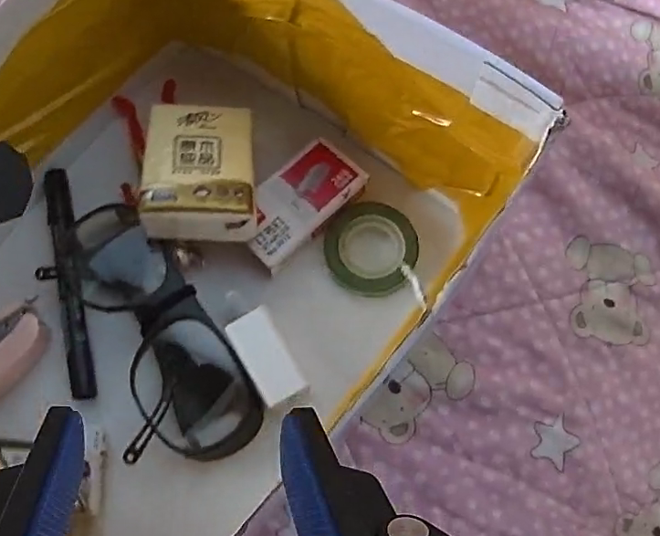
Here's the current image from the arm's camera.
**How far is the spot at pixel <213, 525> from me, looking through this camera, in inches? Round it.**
10 in

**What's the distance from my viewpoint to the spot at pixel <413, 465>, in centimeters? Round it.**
26 cm

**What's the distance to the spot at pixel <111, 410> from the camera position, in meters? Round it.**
0.26 m

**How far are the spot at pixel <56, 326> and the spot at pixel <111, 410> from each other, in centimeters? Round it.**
6 cm

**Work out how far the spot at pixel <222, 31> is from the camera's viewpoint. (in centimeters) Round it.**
29 cm

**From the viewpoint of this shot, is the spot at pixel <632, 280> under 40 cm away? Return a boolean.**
true

